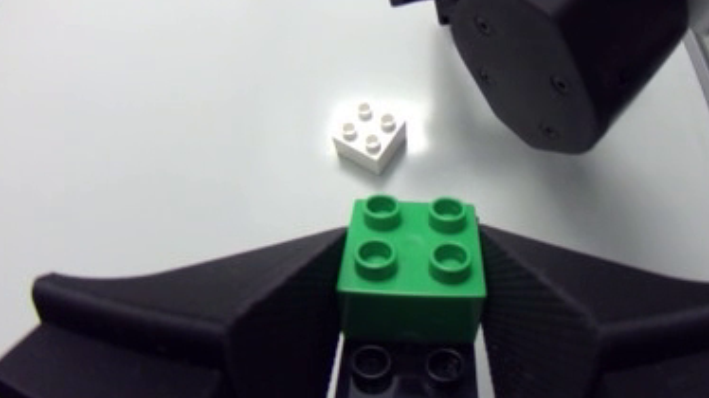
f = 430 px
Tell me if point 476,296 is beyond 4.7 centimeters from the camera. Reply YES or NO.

YES.

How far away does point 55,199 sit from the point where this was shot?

Roughly 27.4 centimeters.

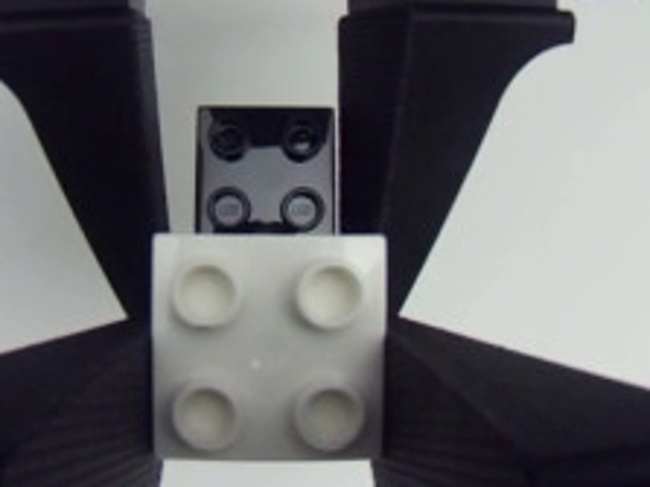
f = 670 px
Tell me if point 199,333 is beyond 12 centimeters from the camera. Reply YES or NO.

NO.

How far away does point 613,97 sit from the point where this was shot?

Roughly 37.5 centimeters.

